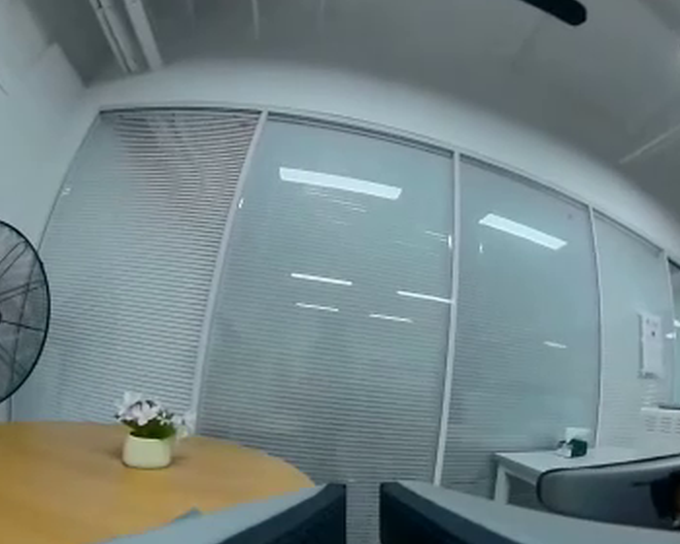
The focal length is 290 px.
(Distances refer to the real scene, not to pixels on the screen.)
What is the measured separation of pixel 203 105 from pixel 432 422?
2.05 metres

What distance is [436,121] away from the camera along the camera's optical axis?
1.75 meters

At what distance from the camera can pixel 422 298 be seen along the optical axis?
1351 mm

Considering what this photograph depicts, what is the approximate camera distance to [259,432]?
1.07 metres

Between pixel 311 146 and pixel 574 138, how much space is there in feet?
6.99

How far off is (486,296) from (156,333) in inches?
61.87

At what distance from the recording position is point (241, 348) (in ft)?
3.87

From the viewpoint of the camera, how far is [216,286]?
4.086ft

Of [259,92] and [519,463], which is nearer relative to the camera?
[519,463]

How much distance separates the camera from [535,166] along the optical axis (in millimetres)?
1783

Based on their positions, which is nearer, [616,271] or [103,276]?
[103,276]

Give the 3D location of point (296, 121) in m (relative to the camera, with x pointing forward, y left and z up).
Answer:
(1.616, 0.244, 0.842)

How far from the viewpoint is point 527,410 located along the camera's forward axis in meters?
1.23

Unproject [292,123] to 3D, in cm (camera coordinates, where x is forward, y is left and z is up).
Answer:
(160.8, 26.3, 82.6)

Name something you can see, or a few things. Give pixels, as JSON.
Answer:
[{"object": "table", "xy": [34, 502]}]

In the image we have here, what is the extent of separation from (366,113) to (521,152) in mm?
1069

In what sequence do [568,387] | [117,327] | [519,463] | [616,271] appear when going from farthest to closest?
[616,271] > [568,387] > [117,327] > [519,463]

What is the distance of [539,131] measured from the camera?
192.6 cm
